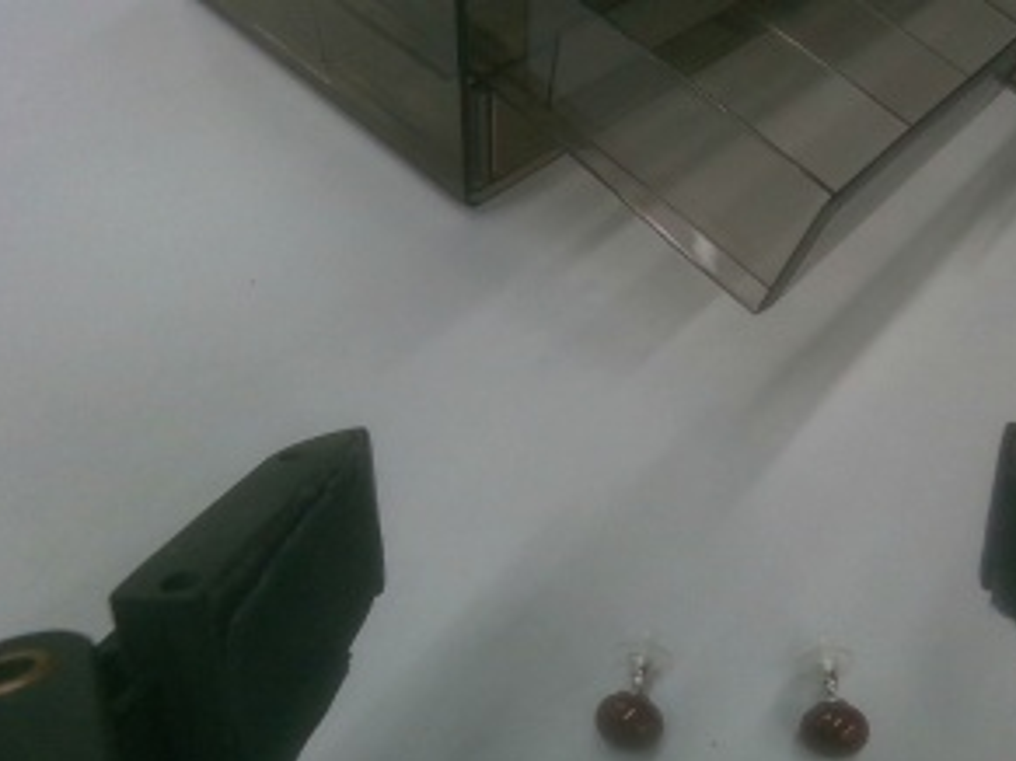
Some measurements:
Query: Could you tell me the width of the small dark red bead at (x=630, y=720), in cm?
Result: 1.0 centimeters.
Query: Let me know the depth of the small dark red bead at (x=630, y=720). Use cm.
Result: 12.5 centimeters.
